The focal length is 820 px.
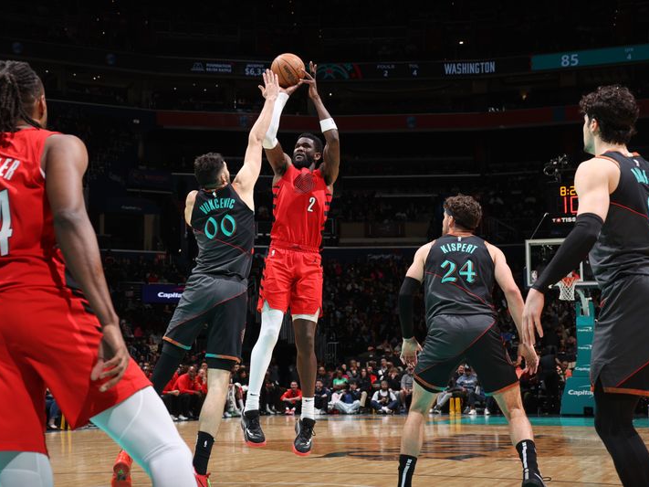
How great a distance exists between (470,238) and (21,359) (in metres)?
3.50

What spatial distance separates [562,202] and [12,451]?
15.2m

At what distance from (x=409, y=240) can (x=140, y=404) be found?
101 ft

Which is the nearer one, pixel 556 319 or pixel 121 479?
pixel 121 479

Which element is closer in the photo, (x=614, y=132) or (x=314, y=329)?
(x=614, y=132)

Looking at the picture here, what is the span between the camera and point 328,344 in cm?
2762

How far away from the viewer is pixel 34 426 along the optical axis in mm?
2564

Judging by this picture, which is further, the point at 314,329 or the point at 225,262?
the point at 314,329

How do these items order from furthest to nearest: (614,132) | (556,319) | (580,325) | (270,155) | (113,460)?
(556,319) → (580,325) → (113,460) → (270,155) → (614,132)

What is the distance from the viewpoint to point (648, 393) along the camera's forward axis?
3.50 m

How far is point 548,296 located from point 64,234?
27.0 meters

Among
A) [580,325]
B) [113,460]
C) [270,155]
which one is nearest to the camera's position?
[270,155]

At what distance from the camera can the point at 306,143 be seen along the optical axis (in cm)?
746

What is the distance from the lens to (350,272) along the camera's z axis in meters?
31.0

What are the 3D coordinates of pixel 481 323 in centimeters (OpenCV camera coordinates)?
(99, 50, 518)

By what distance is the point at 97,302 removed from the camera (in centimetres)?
255

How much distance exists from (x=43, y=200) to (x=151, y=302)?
24855mm

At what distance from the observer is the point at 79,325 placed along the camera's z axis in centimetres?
261

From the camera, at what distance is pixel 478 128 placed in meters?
35.4

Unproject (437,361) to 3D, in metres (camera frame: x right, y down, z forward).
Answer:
(0.71, 0.74, 5.15)

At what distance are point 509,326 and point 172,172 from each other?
1543 centimetres

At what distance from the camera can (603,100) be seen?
3860 millimetres

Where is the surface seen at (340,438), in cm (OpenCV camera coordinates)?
(21, 262, 1111)
